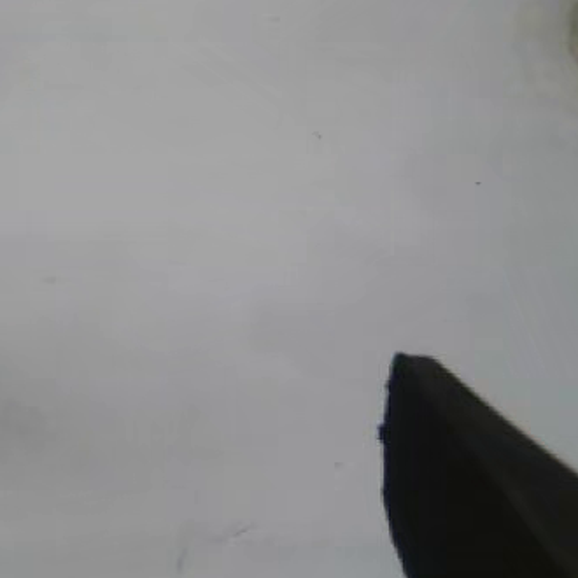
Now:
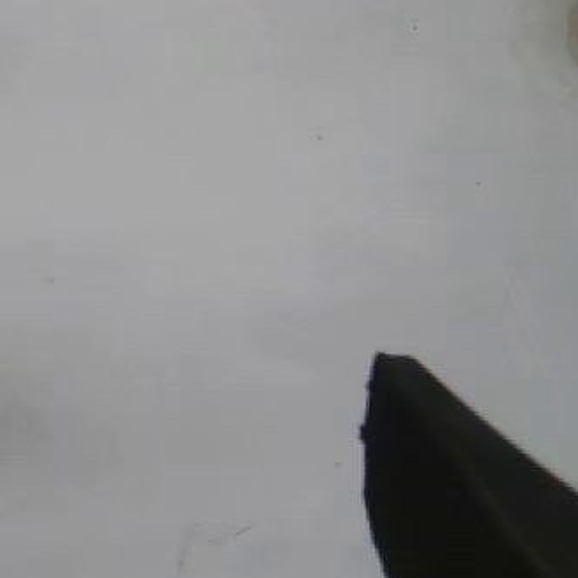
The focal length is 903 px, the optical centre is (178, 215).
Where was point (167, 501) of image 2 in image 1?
[164, 502]
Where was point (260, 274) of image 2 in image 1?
[258, 273]
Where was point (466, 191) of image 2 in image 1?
[466, 191]
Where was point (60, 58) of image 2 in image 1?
[58, 57]
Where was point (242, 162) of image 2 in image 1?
[241, 161]
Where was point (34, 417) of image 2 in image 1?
[30, 417]
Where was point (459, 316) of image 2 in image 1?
[459, 316]
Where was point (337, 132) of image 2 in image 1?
[336, 131]
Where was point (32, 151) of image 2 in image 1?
[29, 150]
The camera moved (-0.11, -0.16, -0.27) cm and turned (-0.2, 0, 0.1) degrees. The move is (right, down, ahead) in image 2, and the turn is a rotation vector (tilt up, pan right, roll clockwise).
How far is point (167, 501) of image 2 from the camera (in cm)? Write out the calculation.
In image 1: (164, 502)
Lens distortion: small
Without the rotation = (164, 502) rotated by (0.2, 0, -0.1) degrees = (165, 499)
Parallax in x = 165 − 167 = -2 px, too small to triangulate
Depth ≈ 34.2 cm
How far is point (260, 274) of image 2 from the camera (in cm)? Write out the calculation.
In image 1: (258, 273)
Lens distortion: small
Without the rotation = (258, 273) rotated by (0.2, 0, -0.1) degrees = (258, 270)
Parallax in y = 270 − 274 = -4 px, too small to triangulate
Depth ≈ 39.8 cm
